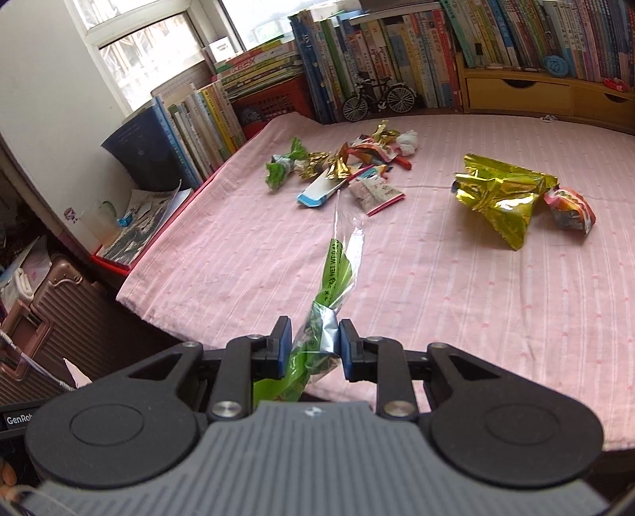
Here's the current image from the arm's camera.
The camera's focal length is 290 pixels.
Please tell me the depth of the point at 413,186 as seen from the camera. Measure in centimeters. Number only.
40.3
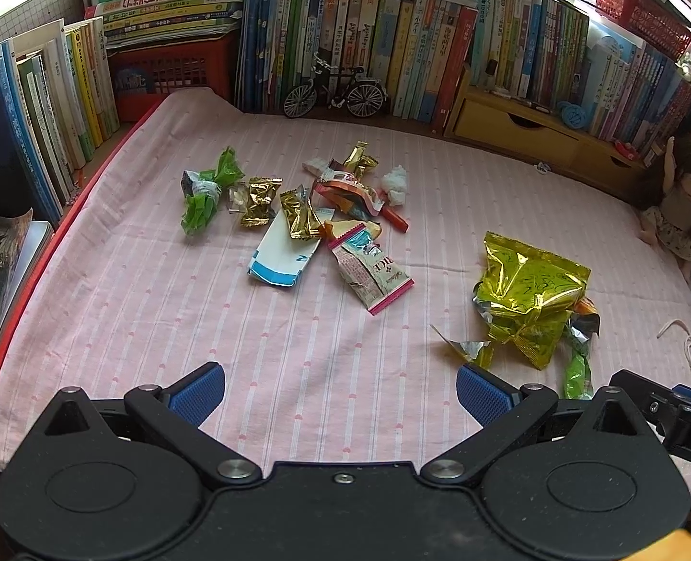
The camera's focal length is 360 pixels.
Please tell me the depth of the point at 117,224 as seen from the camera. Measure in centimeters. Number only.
36.9
